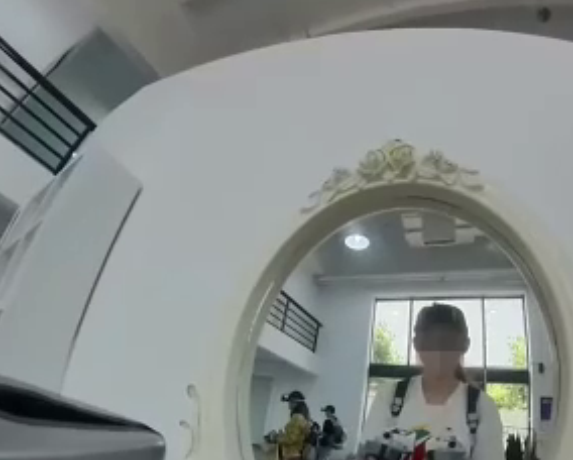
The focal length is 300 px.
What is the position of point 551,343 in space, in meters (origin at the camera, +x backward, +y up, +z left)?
(-0.267, -0.115, -0.319)

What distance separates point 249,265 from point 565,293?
480 mm

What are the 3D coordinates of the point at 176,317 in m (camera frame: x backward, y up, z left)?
(-0.581, -0.165, 0.224)

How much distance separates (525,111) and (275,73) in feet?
2.890

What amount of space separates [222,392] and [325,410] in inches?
6.37

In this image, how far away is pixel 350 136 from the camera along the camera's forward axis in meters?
0.656

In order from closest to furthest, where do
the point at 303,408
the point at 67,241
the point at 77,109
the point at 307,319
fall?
the point at 303,408 < the point at 307,319 < the point at 67,241 < the point at 77,109

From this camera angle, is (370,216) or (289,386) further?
(370,216)

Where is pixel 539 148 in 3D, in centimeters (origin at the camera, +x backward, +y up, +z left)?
(-43.1, 16.8, -41.3)

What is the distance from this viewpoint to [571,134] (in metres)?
0.424

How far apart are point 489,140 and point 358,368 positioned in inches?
17.91

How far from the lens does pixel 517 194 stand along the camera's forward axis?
38.4cm

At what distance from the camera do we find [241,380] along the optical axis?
43.8 centimetres

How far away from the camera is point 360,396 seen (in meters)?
0.353

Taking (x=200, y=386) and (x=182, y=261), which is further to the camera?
(x=182, y=261)

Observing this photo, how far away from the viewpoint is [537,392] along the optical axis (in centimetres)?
24.2

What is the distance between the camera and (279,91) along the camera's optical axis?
39.67 inches

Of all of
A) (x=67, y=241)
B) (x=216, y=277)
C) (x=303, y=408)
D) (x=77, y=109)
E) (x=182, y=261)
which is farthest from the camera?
(x=77, y=109)

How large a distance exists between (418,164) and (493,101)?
0.269 metres

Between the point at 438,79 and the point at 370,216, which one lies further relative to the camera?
the point at 438,79

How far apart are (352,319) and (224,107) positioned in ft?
3.279

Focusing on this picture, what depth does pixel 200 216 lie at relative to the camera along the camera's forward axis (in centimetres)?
75.6

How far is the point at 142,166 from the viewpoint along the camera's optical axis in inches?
51.76
